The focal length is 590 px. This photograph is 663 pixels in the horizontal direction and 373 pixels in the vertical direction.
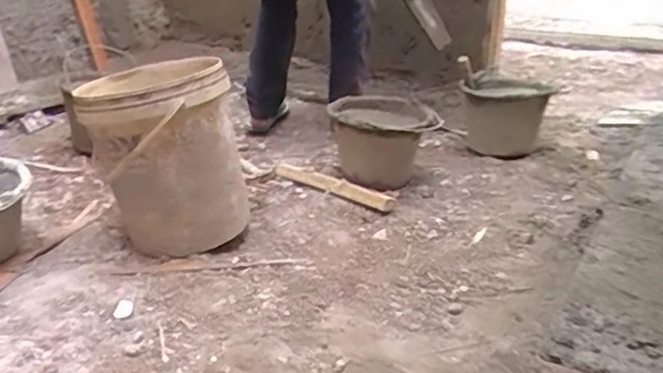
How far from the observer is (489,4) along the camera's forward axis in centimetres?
211.3

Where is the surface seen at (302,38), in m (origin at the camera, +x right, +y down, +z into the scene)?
(-0.122, -0.614, 2.463)

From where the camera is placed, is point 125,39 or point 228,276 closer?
point 228,276

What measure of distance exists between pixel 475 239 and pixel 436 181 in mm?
326

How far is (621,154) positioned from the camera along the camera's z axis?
6.207 feet

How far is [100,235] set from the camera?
1.343 m

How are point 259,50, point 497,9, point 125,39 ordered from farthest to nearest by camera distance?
1. point 125,39
2. point 497,9
3. point 259,50

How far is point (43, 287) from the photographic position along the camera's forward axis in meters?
1.123

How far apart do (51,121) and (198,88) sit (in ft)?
3.678

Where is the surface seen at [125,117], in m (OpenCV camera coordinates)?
(-0.391, -0.131, 1.125)

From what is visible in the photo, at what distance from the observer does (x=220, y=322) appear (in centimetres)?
106.6

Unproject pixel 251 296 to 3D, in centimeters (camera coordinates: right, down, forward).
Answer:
(-15.1, 21.0, 113.2)

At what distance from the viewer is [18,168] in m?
1.235

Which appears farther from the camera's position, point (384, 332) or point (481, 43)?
point (481, 43)

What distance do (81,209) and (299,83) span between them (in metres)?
1.148

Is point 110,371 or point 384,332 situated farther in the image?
point 384,332

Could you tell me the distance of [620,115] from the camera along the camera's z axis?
228.8cm

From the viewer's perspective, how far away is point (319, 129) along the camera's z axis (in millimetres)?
2062

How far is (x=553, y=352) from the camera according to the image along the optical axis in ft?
2.753

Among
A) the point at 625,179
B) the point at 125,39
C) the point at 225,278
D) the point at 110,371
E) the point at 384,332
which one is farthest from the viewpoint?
the point at 125,39

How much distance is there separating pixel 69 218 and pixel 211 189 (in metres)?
0.440

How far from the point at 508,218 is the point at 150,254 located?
0.831 m

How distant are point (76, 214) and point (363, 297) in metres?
0.750
